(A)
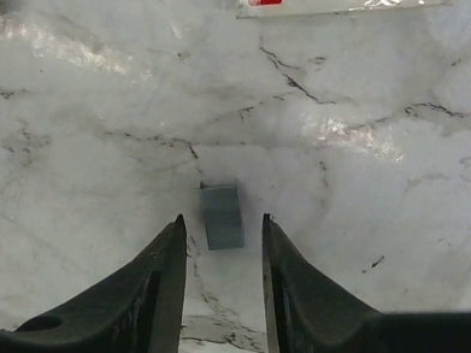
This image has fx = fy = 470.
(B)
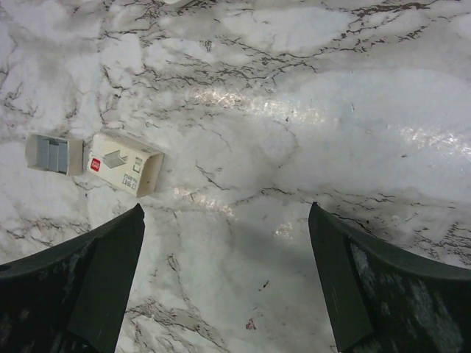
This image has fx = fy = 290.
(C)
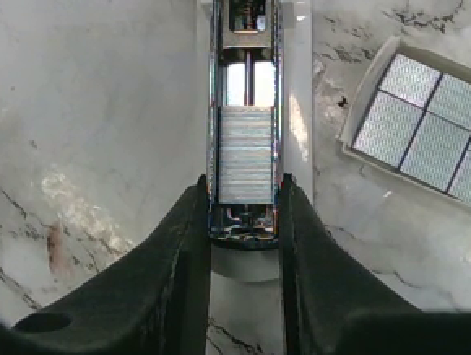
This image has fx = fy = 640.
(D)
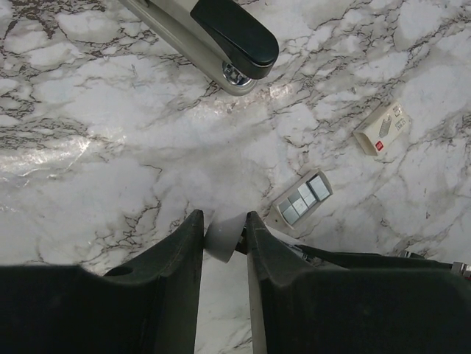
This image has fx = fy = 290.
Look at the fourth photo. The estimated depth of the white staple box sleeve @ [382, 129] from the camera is 11.5 inches.
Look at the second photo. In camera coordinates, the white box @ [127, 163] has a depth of 7.8 inches.
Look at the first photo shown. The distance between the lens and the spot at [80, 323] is 2.9 inches.
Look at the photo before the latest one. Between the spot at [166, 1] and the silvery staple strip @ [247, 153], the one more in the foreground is the silvery staple strip @ [247, 153].
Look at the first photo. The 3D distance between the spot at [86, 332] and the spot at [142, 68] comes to 3.6 inches.
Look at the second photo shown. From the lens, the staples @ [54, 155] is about 9.3 inches away.
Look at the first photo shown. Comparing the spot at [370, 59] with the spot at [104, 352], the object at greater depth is the spot at [370, 59].
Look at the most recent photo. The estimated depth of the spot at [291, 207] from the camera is 10.8 inches.
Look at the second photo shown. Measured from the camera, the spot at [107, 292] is 4.2 inches away.
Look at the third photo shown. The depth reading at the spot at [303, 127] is 6.5 inches.
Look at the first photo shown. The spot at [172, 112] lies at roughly 5.8 inches from the camera.
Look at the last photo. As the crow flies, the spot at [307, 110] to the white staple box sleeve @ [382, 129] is 3.3 inches.
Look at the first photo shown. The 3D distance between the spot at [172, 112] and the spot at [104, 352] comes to 3.7 inches.
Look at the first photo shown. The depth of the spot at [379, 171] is 6.1 inches.
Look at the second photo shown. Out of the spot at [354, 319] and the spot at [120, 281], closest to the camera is the spot at [354, 319].
